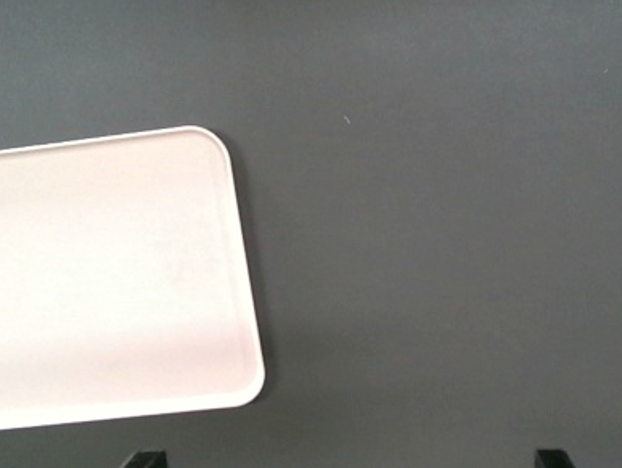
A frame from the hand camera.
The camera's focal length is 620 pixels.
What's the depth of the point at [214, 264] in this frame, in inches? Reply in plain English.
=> Approximately 23.5 inches.
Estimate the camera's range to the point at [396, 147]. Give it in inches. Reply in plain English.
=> Looks like 22.0 inches.
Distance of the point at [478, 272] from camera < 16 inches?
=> Nope.
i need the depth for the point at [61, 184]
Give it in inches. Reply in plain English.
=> Its depth is about 23.7 inches.
